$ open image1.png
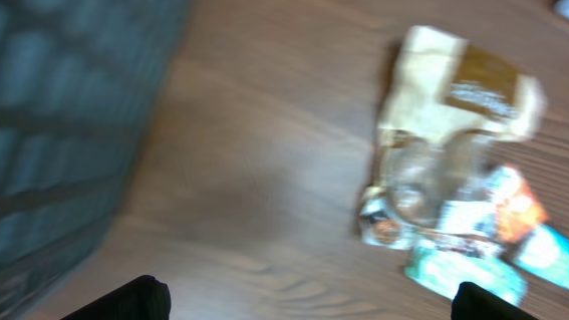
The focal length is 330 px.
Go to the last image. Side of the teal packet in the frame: right.
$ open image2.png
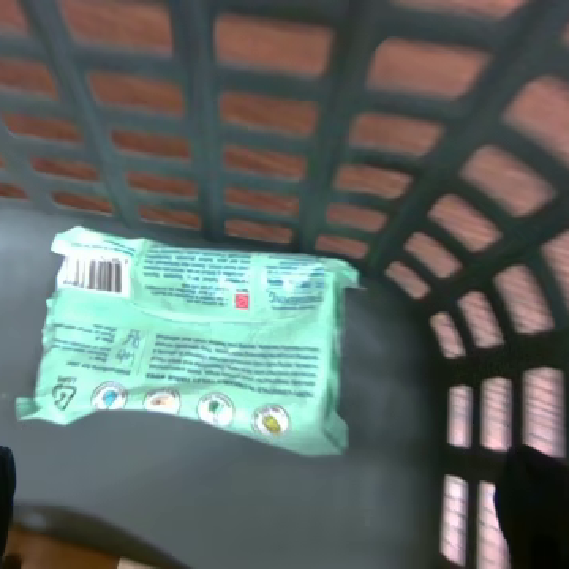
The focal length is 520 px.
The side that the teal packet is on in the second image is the left.
